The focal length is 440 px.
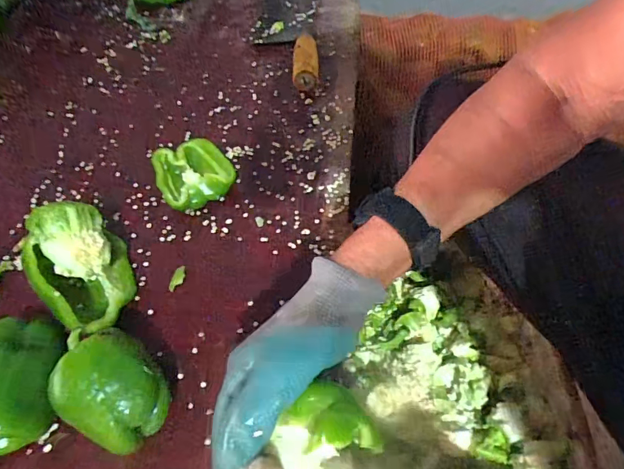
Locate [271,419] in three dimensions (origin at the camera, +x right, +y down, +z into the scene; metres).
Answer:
(-0.022, 0.102, 0.245)

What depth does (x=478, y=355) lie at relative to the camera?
1.563 ft

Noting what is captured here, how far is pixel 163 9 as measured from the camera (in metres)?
0.64

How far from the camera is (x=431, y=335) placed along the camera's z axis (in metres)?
0.49

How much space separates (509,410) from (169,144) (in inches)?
17.75

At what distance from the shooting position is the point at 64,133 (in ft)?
1.73

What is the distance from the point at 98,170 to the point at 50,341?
21.1 centimetres

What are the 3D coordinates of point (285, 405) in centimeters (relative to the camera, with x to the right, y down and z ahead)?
(-1.5, 9.6, 24.9)

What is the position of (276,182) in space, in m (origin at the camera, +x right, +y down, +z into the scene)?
(-0.038, -0.055, 0.470)

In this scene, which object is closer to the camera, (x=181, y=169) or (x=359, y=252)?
(x=359, y=252)

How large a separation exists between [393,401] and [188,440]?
0.663 feet

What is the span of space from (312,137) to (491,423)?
1.130 ft

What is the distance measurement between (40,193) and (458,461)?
1.622 ft

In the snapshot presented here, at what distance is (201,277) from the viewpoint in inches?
16.50

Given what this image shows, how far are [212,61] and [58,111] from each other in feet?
0.66

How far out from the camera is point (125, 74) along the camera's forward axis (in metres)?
0.58

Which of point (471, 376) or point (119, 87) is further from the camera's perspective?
point (119, 87)

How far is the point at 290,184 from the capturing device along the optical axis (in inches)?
18.43

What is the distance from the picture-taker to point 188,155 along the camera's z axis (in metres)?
0.46

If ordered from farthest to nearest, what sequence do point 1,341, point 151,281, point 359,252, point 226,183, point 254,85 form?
1. point 254,85
2. point 226,183
3. point 151,281
4. point 1,341
5. point 359,252

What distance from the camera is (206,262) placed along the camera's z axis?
1.400ft

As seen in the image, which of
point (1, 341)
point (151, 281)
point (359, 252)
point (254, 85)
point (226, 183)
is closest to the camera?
point (359, 252)

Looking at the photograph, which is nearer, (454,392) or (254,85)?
(454,392)
